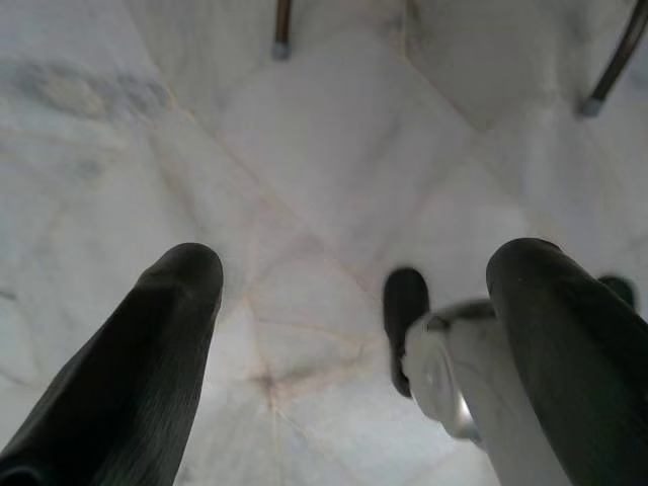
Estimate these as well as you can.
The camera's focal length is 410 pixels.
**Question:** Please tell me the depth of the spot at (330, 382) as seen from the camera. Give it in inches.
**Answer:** 23.9 in.

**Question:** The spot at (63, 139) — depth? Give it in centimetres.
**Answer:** 61.7 cm.

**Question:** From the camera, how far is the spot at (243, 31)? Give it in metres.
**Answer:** 0.597 m.

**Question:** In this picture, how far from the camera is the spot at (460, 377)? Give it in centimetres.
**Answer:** 24.2 cm.

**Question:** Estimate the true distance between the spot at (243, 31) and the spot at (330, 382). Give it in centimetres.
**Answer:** 52.9 cm.

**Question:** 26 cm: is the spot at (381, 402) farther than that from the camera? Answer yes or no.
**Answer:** Yes.

